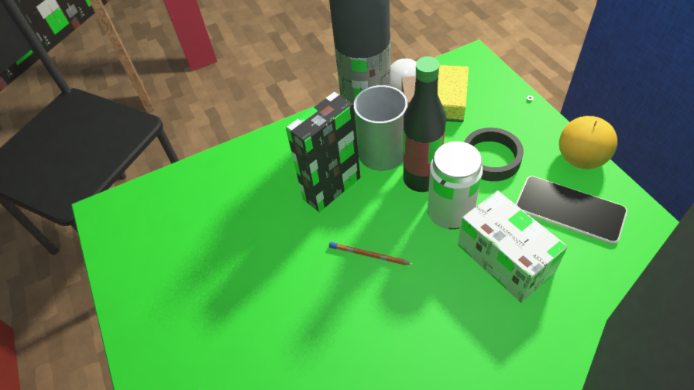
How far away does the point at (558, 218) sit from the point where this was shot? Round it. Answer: ~80 cm
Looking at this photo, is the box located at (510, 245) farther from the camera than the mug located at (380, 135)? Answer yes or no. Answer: no
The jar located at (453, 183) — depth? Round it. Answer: ~72 cm
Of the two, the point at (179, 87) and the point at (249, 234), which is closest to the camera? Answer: the point at (249, 234)
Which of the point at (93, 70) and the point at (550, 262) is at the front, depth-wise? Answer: the point at (550, 262)
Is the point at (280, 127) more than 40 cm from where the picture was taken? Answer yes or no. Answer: yes
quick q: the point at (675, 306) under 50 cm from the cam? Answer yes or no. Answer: yes
